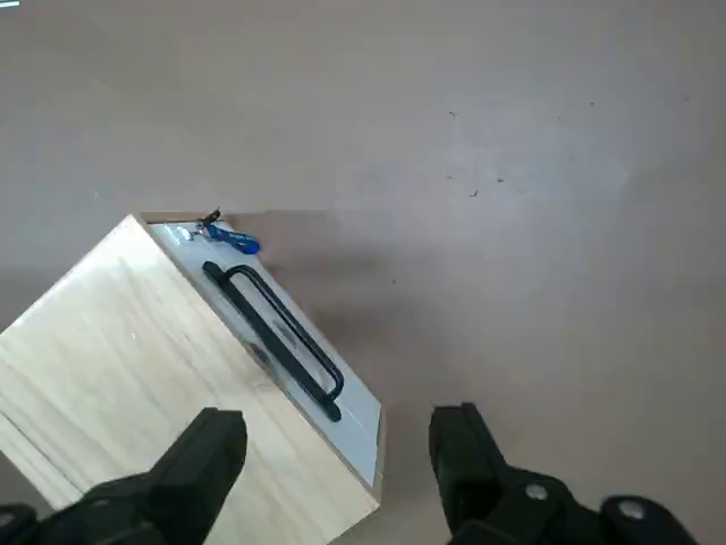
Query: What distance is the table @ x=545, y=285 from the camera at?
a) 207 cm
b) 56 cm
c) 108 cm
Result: b
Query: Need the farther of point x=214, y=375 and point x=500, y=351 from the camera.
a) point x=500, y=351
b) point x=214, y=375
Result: a
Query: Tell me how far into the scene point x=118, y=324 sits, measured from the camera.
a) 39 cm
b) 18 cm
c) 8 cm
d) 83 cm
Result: a
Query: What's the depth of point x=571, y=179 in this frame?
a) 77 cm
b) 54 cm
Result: b
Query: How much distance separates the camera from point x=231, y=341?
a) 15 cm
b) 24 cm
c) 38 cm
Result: c
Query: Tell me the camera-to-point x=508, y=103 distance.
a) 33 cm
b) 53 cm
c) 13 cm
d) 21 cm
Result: b
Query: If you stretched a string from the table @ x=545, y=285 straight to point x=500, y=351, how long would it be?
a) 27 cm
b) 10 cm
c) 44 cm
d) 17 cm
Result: b
